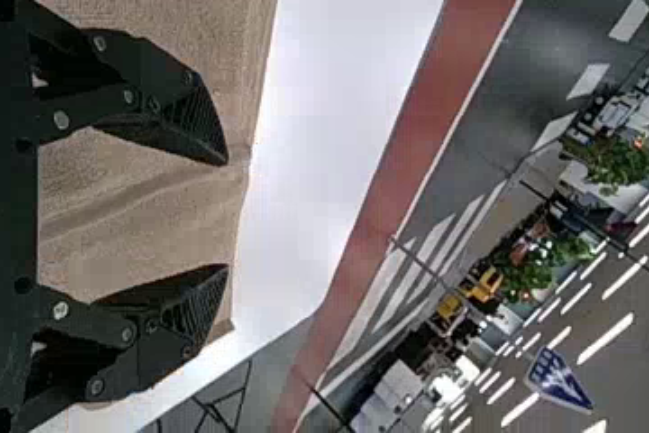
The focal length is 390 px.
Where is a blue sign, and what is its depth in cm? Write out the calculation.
Pixel: (550, 379)
Opposite edges: (533, 366), (584, 392)
Size in the image = √((584 - 533)² + (392 - 366)²) = 57 px
Real size ≈ 41.5 cm
Depth = focal length × real size / size in the image = 390 × 41.5 / 57 = 283.9 cm
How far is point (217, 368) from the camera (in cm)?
58.5
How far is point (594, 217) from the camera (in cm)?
589.5
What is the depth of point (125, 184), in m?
0.26
